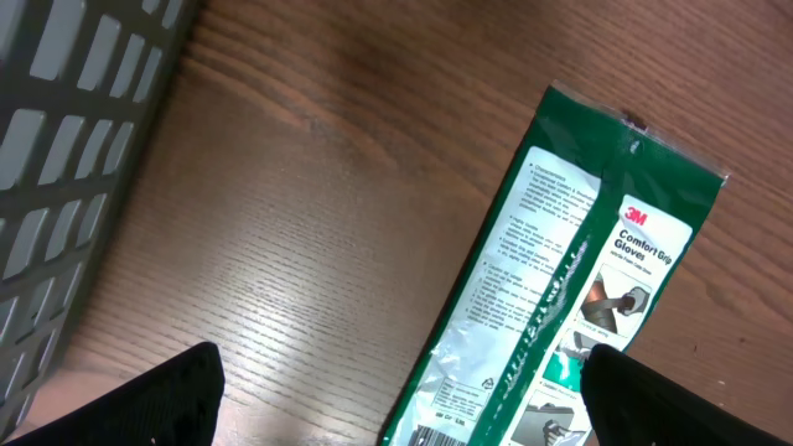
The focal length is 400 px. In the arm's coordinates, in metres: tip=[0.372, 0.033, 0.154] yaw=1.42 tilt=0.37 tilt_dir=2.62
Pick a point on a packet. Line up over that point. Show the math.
Packet: pixel (604, 200)
Spot straight below the gripper: (361, 248)
Error right in the picture ≈ 0.155 m
Error up in the picture ≈ 0.034 m
Picture right, in the arm's axes = (cos(yaw), sin(yaw)) = (cos(1.42), sin(1.42)) = (0.150, 0.989)
Picture up, in the arm's axes = (-sin(yaw), cos(yaw)) = (-0.989, 0.150)
Move = error right × picture right + error up × picture up = 0.155 × (0.150, 0.989) + 0.034 × (-0.989, 0.150) = (-0.010, 0.158) m
Goal = tip + move = (0.372, 0.033) + (-0.010, 0.158) = (0.362, 0.191) m
Length of the move = √((-0.010)² + 0.158²) = 0.158 m
Lined up before moving (within 0.02 m)? 0.158 ≥ 0.02, so no
